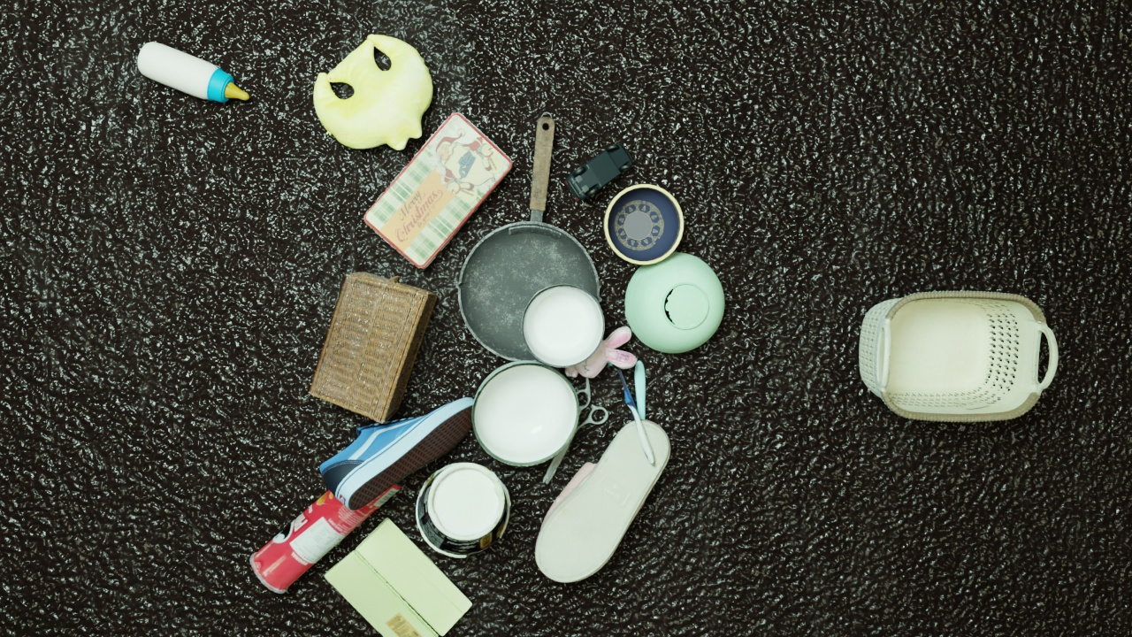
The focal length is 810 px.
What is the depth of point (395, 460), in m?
1.094
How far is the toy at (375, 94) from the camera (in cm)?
112.5
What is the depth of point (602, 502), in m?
1.171
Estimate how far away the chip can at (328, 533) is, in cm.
117.1
